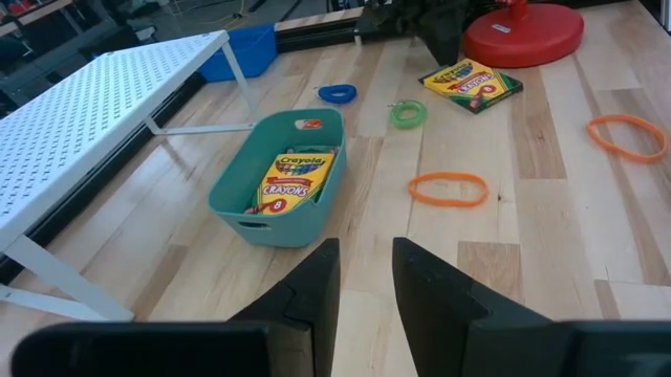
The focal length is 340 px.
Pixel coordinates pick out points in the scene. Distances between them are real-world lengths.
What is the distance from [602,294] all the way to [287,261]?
0.787 feet

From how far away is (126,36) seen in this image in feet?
11.196

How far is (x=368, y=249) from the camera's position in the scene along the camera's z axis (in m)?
0.299

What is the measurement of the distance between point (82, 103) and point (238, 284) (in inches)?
10.03

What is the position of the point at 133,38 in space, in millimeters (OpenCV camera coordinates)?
(-2045, -1544, 3367)

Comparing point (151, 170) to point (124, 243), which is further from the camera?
point (151, 170)

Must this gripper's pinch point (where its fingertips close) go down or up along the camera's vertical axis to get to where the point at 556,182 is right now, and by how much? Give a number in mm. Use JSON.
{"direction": "up", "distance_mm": 27}

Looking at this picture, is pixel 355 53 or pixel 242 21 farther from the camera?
pixel 242 21

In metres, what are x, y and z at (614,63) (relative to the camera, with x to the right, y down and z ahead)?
(0.328, -0.152, 0.397)

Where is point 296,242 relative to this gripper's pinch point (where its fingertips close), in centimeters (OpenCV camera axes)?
(-4.7, 2.6, 19.7)

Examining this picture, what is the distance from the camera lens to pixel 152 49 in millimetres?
437

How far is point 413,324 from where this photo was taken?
85 mm

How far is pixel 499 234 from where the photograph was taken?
277mm

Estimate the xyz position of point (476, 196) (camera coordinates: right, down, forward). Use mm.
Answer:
(127, 4, 310)

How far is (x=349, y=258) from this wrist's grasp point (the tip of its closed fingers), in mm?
192

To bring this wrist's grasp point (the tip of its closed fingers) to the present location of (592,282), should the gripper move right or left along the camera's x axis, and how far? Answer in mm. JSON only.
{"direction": "right", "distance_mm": 166}

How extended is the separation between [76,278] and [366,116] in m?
0.348

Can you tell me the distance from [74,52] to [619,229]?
14.332 feet

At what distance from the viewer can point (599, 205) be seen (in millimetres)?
271

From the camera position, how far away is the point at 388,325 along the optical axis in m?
0.248

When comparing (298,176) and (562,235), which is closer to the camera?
(562,235)

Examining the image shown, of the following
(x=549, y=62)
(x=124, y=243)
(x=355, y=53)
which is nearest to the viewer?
(x=124, y=243)

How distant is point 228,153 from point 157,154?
13.6 centimetres

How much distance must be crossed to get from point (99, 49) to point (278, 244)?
400.1cm

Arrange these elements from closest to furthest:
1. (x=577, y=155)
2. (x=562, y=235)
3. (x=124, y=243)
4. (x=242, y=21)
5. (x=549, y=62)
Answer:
(x=562, y=235) < (x=577, y=155) < (x=124, y=243) < (x=549, y=62) < (x=242, y=21)

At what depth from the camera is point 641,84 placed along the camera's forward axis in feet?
1.183

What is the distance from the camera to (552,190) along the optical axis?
29.3 centimetres
